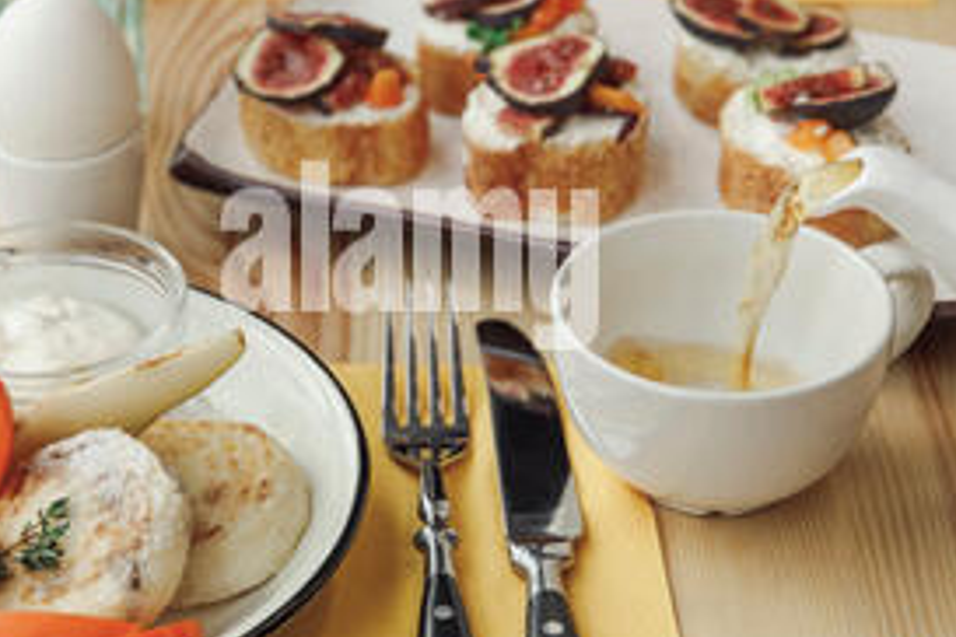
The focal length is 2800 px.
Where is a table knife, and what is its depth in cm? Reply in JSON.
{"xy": [541, 554], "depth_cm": 86.1}
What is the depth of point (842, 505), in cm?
89.2
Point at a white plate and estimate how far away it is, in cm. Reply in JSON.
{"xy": [677, 138], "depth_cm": 109.5}
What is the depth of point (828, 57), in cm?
109.1
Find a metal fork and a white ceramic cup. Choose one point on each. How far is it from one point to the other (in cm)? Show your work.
Metal fork: at (435, 544), depth ~ 86.3 cm
White ceramic cup: at (702, 306), depth ~ 92.1 cm
Difference across the image ~ 11.4 cm
Depth difference = 92.1 - 86.3 = 5.8 cm
Straight-line distance = sqrt(difference across the image**2 + depth difference**2) = sqrt(11.4**2 + 5.8**2) = 12.8 cm
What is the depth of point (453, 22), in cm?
112.9
